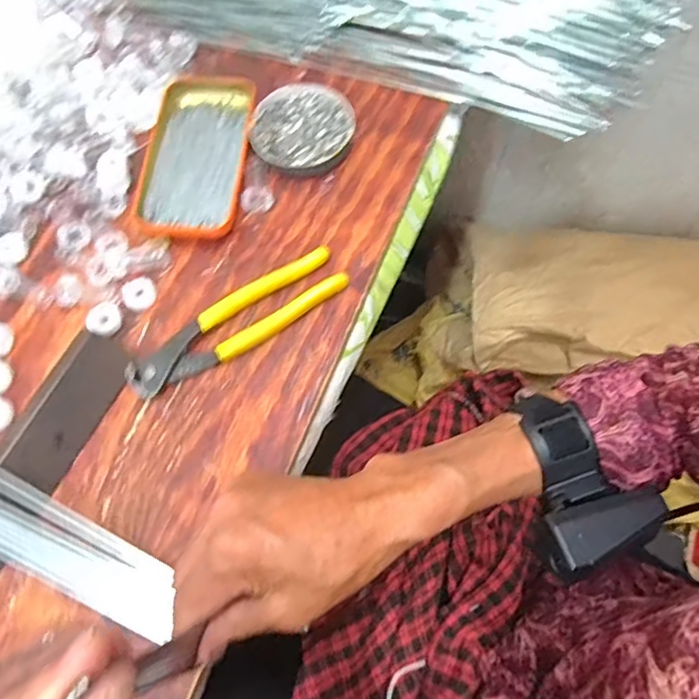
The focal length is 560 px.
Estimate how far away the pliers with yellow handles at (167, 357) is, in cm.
40.3
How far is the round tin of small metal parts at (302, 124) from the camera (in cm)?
45.6
